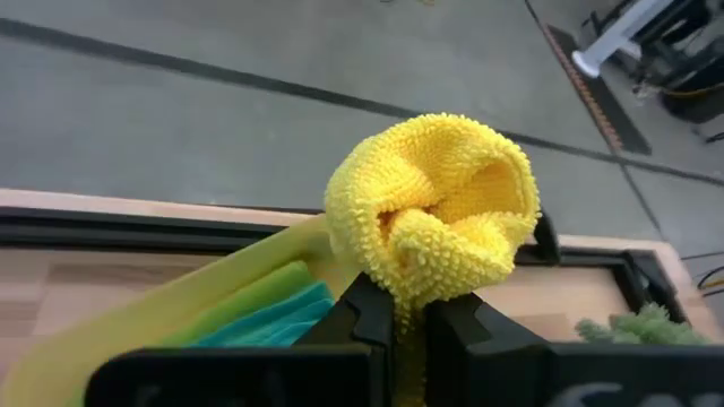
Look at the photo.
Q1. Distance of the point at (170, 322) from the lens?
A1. About 0.23 meters from the camera.

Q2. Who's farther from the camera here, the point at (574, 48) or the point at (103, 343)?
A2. That would be the point at (574, 48).

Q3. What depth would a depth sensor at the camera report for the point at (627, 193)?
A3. The camera is 2.19 meters from the point at (627, 193).

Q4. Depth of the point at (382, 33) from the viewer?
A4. Approximately 2.12 meters.

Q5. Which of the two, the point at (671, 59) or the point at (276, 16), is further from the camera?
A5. The point at (671, 59) is the farther one.

